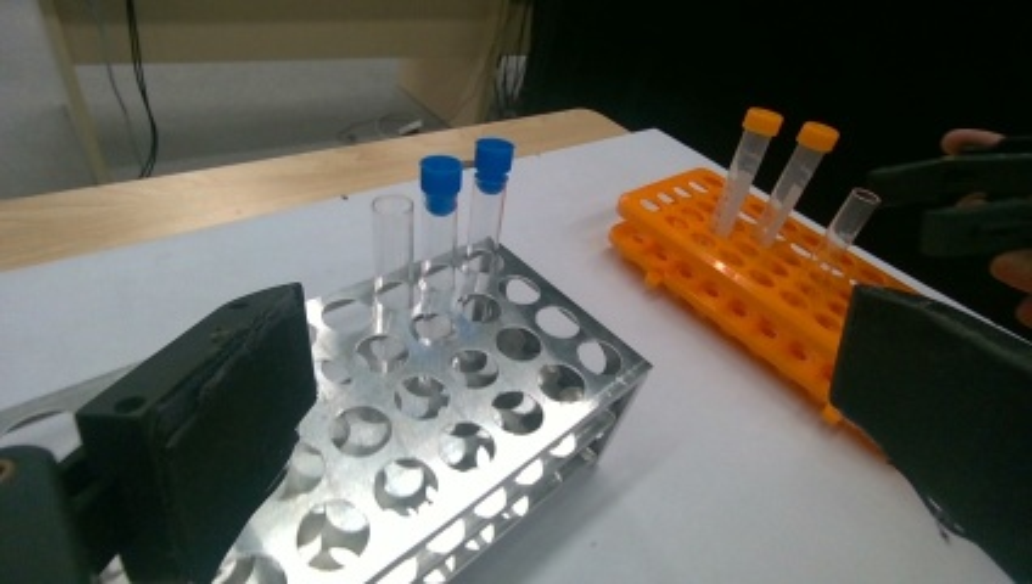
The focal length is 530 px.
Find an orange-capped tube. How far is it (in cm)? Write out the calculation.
Location: (760, 125)
Endpoints: (713, 226), (768, 110)
Apparent size = sqrt((768 - 713)^2 + (226 - 110)^2) = 128 px
True size ≈ 7.9 cm
Depth = focal length * true size / apparent size = 530 * 7.9 / 128 = 32.7 cm
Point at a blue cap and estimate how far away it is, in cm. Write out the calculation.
Location: (439, 166)
Endpoints: (441, 156), (441, 215)
Apparent size = 215 - 156 = 59 px
True size ≈ 2.2 cm
Depth = focal length * true size / apparent size = 530 * 2.2 / 59 = 19.8 cm
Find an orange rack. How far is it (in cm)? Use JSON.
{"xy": [760, 288], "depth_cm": 32.5}
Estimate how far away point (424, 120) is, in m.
2.03
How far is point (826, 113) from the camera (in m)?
1.02
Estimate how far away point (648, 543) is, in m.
0.24
